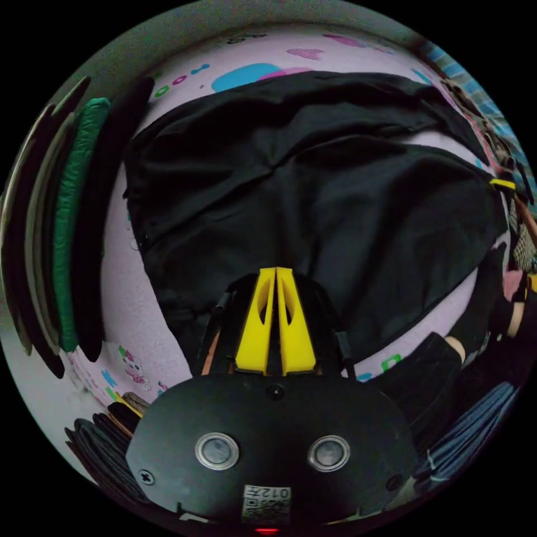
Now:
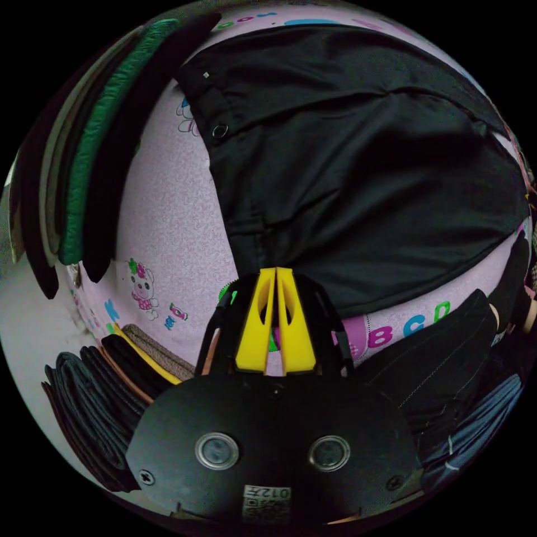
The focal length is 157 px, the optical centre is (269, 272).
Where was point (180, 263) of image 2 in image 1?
[159, 356]
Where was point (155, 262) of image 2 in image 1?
[139, 352]
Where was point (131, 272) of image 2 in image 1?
[122, 355]
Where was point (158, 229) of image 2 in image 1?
[136, 330]
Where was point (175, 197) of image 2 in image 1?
[142, 309]
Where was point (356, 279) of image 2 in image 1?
hidden
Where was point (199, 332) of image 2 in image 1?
hidden
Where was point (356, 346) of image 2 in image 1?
hidden
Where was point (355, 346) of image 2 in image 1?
hidden
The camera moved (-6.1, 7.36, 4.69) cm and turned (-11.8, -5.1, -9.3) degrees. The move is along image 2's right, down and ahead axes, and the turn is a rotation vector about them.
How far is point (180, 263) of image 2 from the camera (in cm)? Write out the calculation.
In image 1: (159, 356)
Lens distortion: too large to triangulate
Depth by eye ≈ 18.1 cm
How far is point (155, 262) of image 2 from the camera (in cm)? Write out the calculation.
In image 1: (139, 352)
Lens distortion: too large to triangulate
Depth by eye ≈ 19.1 cm
